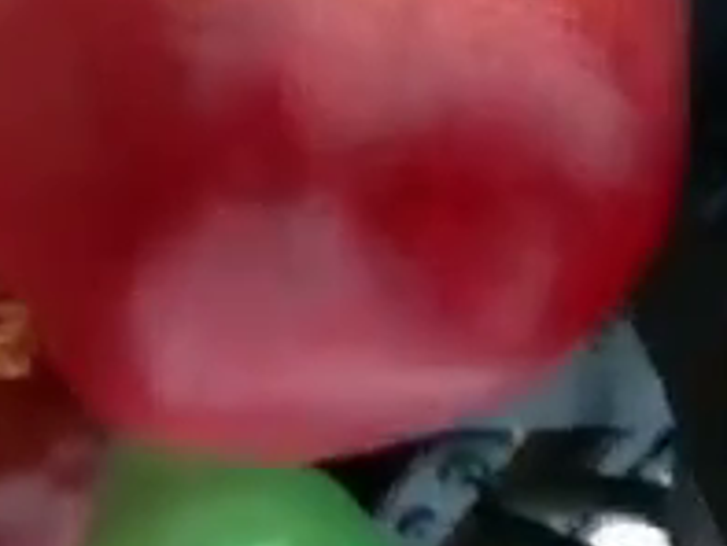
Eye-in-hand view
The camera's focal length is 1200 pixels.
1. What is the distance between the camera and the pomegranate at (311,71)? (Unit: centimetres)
I'd estimate 9.8 cm.
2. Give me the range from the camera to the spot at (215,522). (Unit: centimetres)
Maybe 18.9 cm.
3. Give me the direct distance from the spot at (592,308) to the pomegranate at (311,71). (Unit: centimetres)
roughly 3.7 cm
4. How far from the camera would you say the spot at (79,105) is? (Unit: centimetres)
It's 10.1 cm away.
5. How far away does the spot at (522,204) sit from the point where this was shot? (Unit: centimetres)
Looks like 10.8 cm.
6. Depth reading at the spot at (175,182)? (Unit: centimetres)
9.8 cm from the camera.
